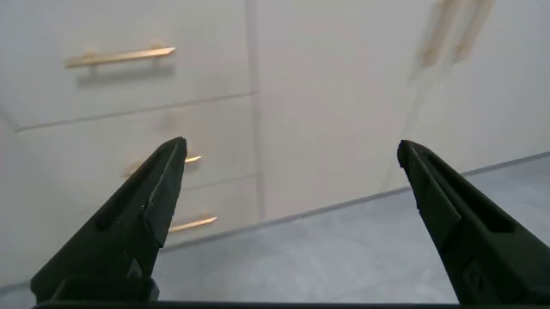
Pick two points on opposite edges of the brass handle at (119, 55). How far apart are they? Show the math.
Real span ~ 16.4 cm
Edge pixels: (65, 62), (174, 50)
Span in pixels = sqrt((174 - 65)**2 + (62 - 50)**2) = 110 px
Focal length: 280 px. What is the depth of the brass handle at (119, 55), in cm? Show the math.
Depth = focal length * real span / span in pixels = 280 * 16.4 / 110 = 41.7 cm
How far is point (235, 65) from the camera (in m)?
0.525
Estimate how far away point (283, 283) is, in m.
0.840
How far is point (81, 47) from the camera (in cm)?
42.3
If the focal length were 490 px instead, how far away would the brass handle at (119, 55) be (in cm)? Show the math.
Depth = focal length * real span / span in pixels = 490 * 16.4 / 110 = 73.1 cm
